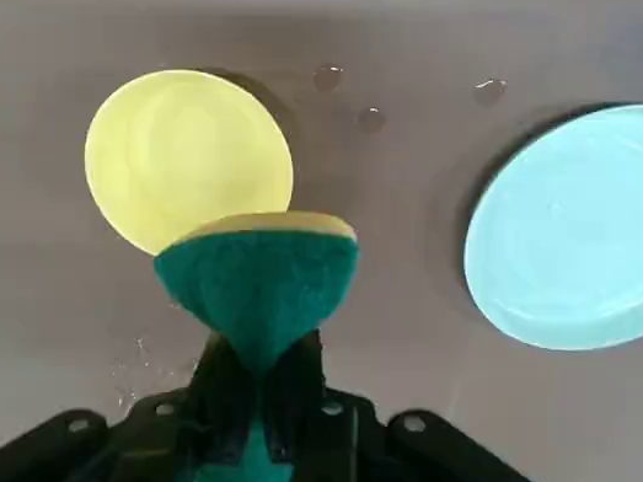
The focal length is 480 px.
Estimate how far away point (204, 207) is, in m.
0.322
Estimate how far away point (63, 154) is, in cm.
31.6
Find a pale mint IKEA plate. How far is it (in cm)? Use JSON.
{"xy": [574, 255], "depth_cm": 33.7}
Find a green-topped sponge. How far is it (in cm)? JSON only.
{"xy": [264, 277], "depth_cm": 12.7}
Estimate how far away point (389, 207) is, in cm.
32.8
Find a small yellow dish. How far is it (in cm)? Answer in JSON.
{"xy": [186, 151], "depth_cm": 30.7}
